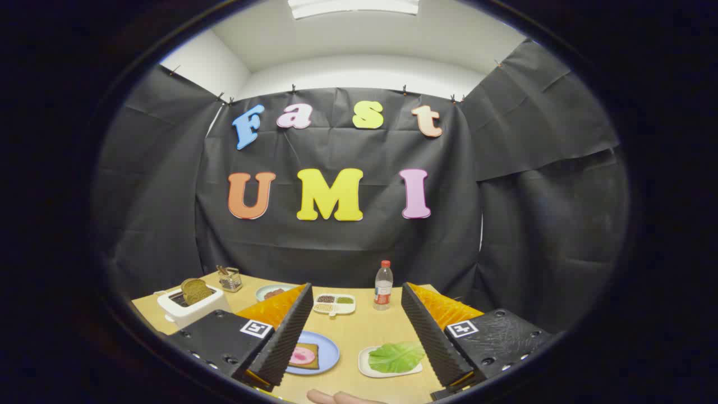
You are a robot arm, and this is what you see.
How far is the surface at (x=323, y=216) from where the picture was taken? Roughly 92.0 cm.
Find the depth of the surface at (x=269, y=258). Roughly 85.1 cm from the viewpoint.
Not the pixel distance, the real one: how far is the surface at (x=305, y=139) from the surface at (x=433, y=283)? It comes to 122.2 cm.
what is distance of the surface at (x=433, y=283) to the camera About 91.6 cm from the camera.
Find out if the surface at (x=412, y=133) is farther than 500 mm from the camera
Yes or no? yes
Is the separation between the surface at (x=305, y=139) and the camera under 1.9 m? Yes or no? yes
